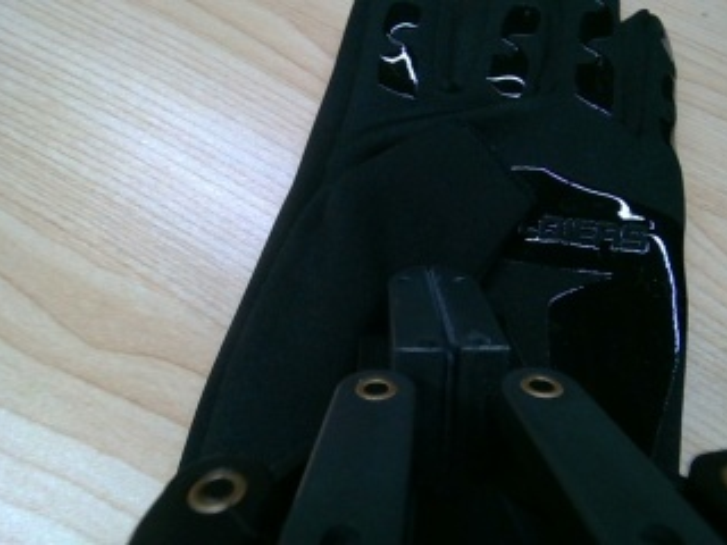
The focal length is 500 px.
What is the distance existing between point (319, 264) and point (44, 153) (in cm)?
9.2

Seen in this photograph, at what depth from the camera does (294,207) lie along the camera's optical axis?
5.05 inches

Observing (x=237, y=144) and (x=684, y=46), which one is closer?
(x=237, y=144)

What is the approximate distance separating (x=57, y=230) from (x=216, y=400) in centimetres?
6.7

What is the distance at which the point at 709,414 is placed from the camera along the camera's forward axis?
114mm

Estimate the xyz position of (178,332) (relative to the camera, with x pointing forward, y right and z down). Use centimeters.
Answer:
(12.0, -4.4, 1.4)

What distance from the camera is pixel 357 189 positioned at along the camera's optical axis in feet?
0.381

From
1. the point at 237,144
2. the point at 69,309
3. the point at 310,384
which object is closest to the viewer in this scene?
the point at 310,384

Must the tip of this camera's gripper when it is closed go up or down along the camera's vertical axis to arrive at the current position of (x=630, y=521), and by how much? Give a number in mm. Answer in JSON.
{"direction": "down", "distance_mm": 17}

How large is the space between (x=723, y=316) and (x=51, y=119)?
0.634 ft

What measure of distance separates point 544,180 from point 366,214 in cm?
4.4

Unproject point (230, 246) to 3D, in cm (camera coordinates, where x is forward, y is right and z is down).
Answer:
(13.0, -3.4, -0.7)

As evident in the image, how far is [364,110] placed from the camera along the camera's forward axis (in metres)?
0.134

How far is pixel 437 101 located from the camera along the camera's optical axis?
136 mm

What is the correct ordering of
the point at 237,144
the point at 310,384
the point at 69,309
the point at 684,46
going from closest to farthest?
the point at 310,384 → the point at 69,309 → the point at 237,144 → the point at 684,46

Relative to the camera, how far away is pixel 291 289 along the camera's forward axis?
10.2 cm

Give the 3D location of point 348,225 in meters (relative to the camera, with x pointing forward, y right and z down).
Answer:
(0.110, -0.003, -0.010)

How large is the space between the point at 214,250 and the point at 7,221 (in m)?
0.054

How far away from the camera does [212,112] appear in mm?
147

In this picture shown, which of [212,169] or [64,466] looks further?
[212,169]

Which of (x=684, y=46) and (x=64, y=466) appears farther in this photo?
(x=684, y=46)

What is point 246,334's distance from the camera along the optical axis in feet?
0.350

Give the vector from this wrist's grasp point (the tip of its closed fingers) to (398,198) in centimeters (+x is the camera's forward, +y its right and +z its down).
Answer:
(0.4, -0.6, -2.4)

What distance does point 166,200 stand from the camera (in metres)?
0.135

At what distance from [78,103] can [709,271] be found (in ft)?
0.608

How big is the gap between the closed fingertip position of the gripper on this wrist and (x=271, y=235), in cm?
4.5

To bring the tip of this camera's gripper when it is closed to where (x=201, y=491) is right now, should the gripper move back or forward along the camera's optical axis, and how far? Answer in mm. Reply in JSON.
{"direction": "back", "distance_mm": 56}
